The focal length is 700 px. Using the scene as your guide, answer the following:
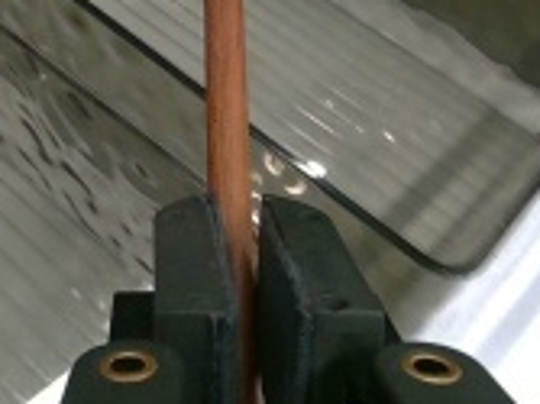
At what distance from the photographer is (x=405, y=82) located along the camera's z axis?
33.1cm

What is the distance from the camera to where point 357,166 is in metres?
0.30

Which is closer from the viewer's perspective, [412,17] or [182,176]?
[182,176]

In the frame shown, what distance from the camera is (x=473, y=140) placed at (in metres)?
0.32

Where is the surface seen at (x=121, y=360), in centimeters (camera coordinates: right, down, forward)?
(-1.5, 1.6, 6.8)

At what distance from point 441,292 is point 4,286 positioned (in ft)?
0.47

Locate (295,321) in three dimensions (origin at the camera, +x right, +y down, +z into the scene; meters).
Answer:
(0.003, 0.013, 0.077)

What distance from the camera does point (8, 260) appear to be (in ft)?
0.79

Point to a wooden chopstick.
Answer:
(227, 66)

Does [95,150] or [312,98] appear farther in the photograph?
[312,98]

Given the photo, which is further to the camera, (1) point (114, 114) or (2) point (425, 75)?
(2) point (425, 75)

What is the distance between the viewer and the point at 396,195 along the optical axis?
0.960 ft

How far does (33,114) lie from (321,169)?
120mm

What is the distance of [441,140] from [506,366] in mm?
101

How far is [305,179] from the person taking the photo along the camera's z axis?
0.634ft

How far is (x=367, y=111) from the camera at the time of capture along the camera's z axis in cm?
31.6

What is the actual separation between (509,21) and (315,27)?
8.4cm

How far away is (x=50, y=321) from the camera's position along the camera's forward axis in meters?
0.23
